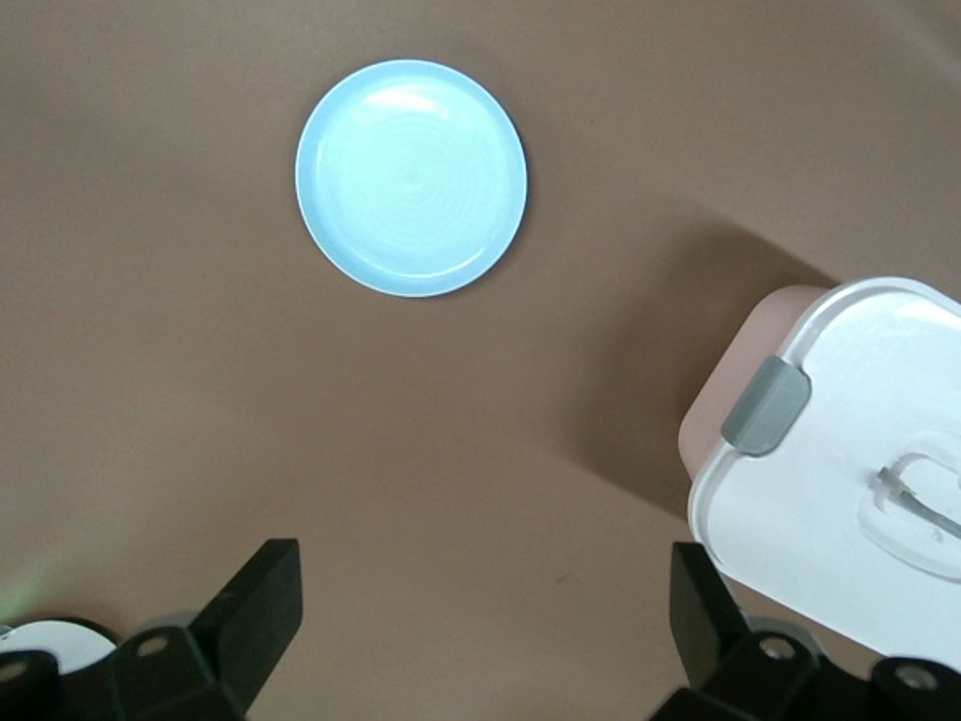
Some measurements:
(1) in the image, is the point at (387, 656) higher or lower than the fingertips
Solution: Lower.
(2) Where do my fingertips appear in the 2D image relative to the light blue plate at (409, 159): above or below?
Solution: Below.
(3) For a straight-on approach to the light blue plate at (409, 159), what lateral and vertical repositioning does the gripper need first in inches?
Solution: Left 3.3 in, up 6.9 in.
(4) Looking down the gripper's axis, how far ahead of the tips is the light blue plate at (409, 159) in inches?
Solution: 14.4 in.
